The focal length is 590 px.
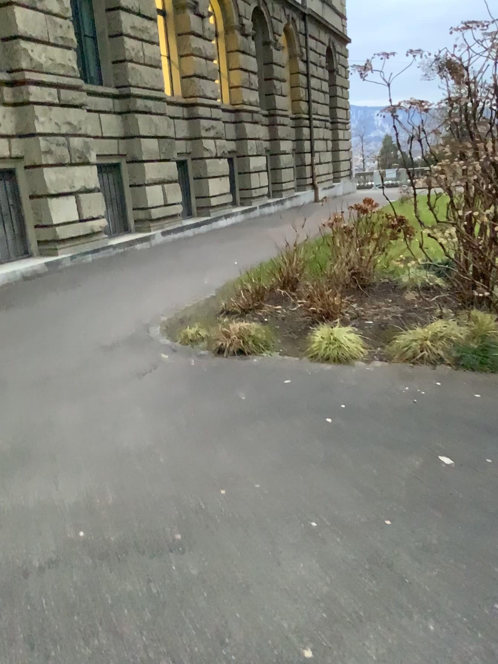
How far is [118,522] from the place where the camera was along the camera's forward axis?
2729 mm

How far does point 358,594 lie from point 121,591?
0.89 m

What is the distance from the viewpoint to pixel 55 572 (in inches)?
95.3

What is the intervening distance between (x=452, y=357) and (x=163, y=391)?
2.14 m

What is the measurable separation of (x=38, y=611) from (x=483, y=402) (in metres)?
2.76

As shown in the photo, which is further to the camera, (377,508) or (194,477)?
(194,477)

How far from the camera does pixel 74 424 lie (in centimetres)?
382

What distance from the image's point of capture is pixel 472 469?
9.68 ft

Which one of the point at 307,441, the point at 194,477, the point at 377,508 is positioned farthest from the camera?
the point at 307,441

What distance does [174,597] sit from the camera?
88.0 inches

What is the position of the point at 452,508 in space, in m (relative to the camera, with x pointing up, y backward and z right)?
(-0.79, -2.65, 0.91)

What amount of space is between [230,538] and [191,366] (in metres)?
2.31

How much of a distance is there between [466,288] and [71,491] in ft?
10.7

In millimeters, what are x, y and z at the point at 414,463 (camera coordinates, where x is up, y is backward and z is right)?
(-676, -3047, 846)

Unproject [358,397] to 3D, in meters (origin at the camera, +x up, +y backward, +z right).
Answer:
(-0.43, -3.94, 0.73)

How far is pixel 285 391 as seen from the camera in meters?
4.11

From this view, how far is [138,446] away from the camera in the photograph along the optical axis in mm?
3438

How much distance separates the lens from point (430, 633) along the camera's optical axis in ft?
6.54

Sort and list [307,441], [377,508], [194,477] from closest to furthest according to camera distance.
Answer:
[377,508]
[194,477]
[307,441]

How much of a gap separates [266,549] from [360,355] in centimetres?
242

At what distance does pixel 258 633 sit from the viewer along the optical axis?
6.70ft
